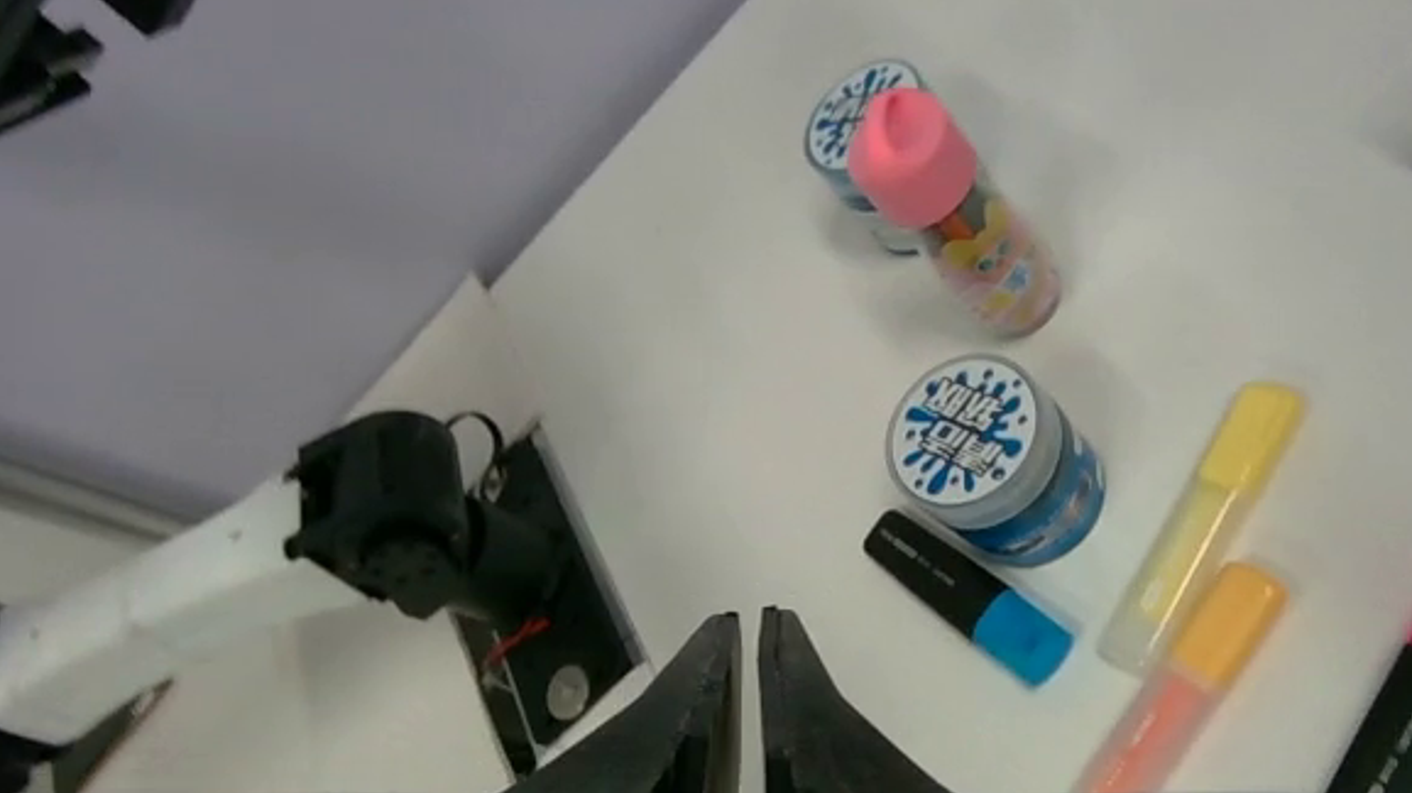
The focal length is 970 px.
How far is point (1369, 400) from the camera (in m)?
0.343
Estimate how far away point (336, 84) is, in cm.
61.0
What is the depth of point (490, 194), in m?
0.703
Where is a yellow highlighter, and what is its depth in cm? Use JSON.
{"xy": [1251, 439], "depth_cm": 34.7}
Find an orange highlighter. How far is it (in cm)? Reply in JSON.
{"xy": [1239, 608], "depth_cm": 32.8}
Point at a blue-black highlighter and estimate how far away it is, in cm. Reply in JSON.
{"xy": [1011, 632], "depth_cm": 37.3}
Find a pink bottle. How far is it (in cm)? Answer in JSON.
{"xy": [914, 167], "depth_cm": 33.8}
